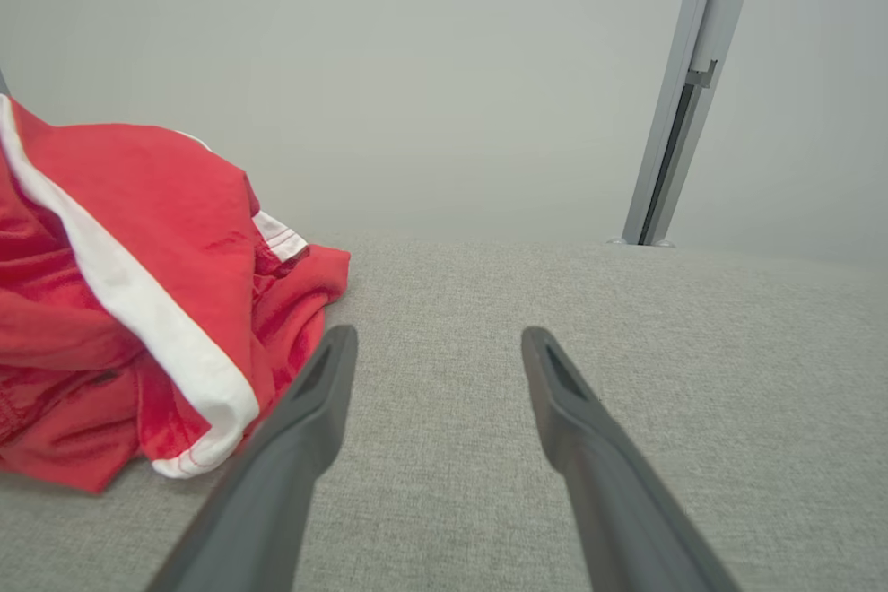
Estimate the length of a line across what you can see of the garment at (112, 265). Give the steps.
Real size ≈ 17.0 cm
Edge pixels: (67, 484), (142, 127)
Size in the image = √((142 − 67)² + (484 − 127)²) = 365 px
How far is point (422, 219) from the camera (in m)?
0.731
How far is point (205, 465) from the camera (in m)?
0.176
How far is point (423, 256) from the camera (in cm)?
38.1
